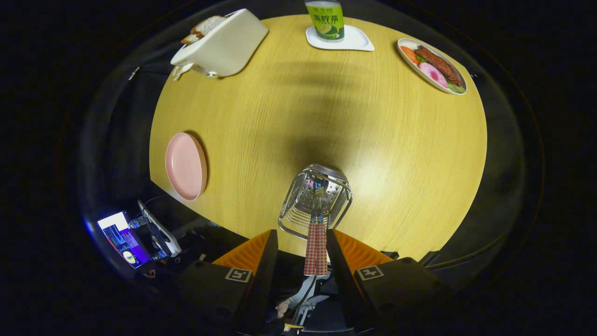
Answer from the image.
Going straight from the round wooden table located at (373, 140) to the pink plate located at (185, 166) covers 472 mm.
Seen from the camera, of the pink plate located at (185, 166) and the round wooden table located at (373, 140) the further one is the pink plate.
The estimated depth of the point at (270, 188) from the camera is 297 mm.
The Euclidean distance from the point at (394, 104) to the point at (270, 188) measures 295 mm.
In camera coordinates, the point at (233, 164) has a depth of 307 mm.
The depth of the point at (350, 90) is 215 mm.
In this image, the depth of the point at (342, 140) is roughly 241 mm.
